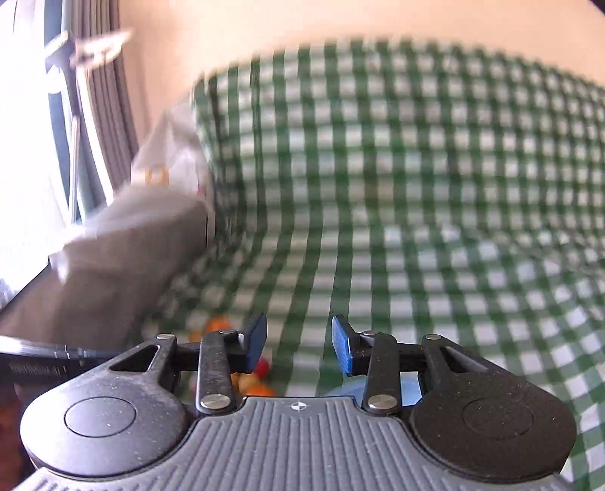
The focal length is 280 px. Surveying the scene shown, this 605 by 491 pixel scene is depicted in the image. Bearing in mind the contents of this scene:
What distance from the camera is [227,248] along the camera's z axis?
1.908ft

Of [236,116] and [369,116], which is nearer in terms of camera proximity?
[369,116]

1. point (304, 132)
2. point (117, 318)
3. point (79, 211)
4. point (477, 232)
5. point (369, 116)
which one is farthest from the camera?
point (79, 211)

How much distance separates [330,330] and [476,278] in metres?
0.273

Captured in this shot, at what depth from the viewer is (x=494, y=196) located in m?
0.508

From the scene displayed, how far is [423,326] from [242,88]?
627 millimetres

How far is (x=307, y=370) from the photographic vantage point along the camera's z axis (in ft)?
1.062

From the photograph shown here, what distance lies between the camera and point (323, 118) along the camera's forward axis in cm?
56.5

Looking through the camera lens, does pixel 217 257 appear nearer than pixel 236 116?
Yes

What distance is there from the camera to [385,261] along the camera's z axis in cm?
49.9

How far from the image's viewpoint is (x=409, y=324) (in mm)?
367

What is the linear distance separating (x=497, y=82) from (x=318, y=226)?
0.552m

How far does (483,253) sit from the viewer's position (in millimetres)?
440

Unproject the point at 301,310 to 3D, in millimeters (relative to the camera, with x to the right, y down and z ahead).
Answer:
(3, 87, 420)

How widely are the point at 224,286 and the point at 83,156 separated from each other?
670mm

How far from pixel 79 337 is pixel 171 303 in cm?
17.0

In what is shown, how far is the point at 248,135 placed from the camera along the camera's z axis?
1.994ft

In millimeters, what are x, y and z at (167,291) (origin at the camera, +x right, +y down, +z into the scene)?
(-220, 64, 434)

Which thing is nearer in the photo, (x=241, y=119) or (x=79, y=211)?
(x=241, y=119)

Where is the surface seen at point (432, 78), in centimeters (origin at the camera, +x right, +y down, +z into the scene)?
(29.0, -37.8, 48.1)

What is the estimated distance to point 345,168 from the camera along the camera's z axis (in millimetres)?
584

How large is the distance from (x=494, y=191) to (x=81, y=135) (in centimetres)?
110.1

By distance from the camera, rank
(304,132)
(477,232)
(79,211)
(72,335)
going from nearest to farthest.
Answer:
(72,335)
(477,232)
(304,132)
(79,211)
